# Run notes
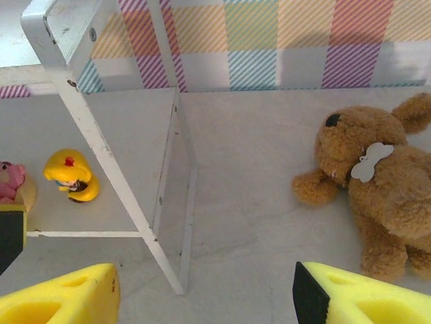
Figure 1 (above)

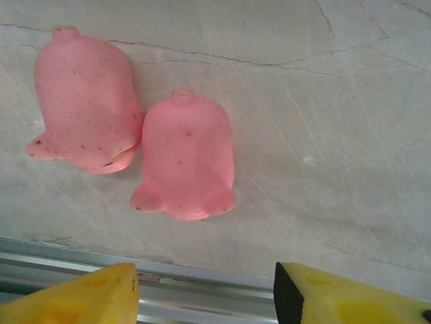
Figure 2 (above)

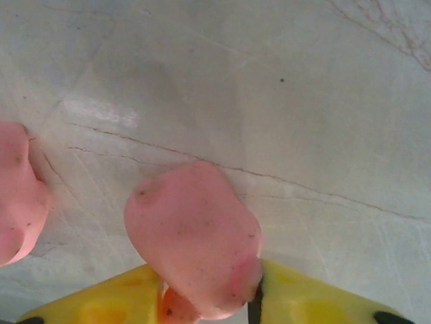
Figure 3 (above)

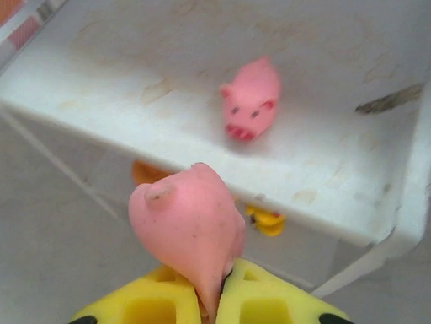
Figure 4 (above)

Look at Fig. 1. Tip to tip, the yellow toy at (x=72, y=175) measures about 0.05 m.
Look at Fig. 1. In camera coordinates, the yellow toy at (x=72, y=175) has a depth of 0.28 m.
